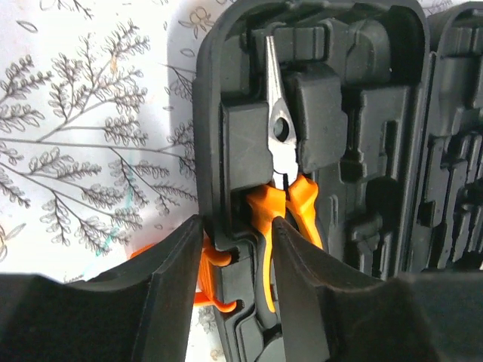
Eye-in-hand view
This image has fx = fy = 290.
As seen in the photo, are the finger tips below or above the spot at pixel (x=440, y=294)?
Above.
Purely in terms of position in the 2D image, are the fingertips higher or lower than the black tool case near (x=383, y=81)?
Lower.
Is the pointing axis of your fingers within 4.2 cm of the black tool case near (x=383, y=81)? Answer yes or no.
No.
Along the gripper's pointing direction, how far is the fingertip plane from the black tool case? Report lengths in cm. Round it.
9
